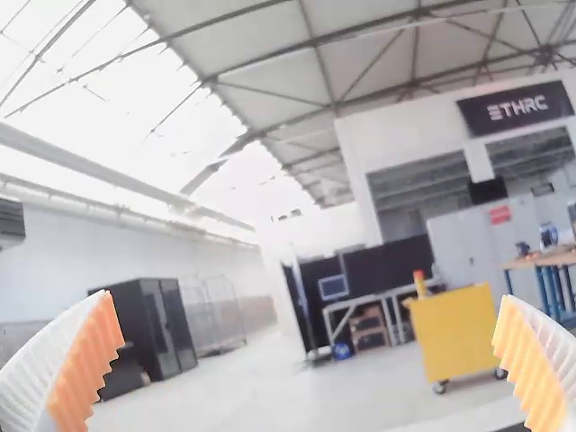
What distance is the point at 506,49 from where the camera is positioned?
6.664 m

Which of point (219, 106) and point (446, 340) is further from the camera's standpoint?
point (219, 106)

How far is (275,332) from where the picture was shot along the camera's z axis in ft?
32.206

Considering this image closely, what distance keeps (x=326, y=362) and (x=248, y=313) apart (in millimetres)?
3402

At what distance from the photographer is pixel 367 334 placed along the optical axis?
7002 millimetres

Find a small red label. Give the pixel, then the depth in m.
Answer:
(500, 214), 7.120 m

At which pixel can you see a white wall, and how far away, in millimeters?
(360, 149), 8375 millimeters

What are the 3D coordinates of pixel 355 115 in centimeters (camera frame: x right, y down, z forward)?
(78.8, -189.8, 844.0)

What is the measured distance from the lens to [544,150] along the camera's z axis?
24.410 ft

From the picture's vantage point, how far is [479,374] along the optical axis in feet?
13.413

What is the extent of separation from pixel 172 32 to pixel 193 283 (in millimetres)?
5217

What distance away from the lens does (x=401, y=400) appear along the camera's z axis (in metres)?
3.932

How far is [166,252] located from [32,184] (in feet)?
10.367

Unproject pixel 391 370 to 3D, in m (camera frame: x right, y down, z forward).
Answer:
(0.887, 1.600, 5.221)

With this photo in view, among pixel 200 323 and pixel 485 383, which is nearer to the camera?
pixel 485 383

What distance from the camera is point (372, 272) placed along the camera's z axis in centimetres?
766.4

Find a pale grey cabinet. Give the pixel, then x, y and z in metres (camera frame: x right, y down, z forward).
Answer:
(462,238), at (2.306, 0.210, 7.273)

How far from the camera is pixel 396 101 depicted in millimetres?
8155

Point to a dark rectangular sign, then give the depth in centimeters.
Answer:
(515, 108), 756.2 centimeters

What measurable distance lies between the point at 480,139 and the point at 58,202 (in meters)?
6.819

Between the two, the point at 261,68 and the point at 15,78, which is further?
the point at 261,68
